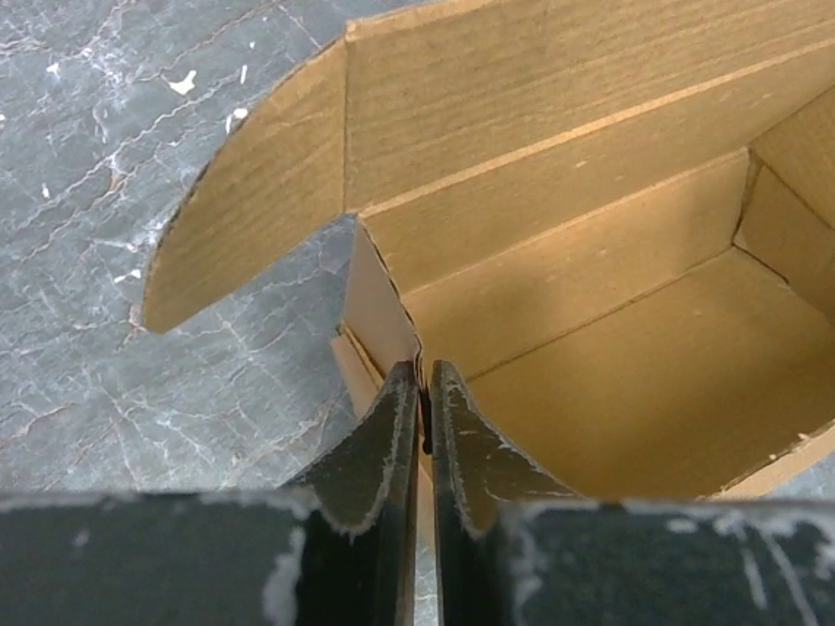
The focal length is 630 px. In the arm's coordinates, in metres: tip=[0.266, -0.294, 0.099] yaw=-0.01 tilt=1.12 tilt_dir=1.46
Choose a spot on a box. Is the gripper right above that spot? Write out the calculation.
Box: pixel (619, 139)
Spot straight below the gripper: (380, 402)
Error right in the picture ≈ 0.048 m
Error up in the picture ≈ 0.058 m
Picture right, in the arm's axes = (cos(yaw), sin(yaw)) = (cos(-0.01), sin(-0.01)) = (1.000, -0.010)
Picture up, in the arm's axes = (-sin(yaw), cos(yaw)) = (0.010, 1.000)
Move = error right × picture right + error up × picture up = 0.048 × (1.000, -0.010) + 0.058 × (0.010, 1.000) = (0.049, 0.058) m
Target = tip + move = (0.266, -0.294) + (0.049, 0.058) = (0.315, -0.236) m
Distance to move = √(0.049² + 0.058²) = 0.076 m
Lined up (within 0.02 m)? 0.076 ≥ 0.02, so no
